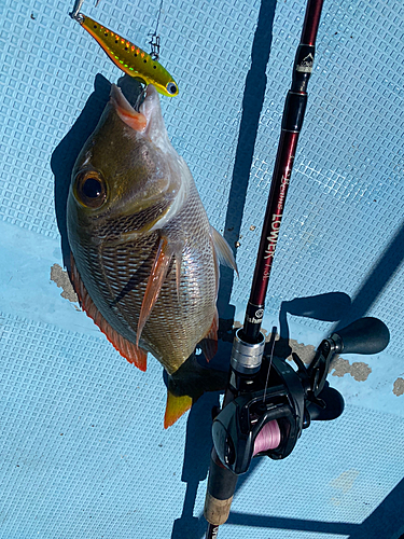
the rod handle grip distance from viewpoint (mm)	306
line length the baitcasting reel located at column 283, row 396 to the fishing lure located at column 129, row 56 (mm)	221
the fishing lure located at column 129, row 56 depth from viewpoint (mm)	266
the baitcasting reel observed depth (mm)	272
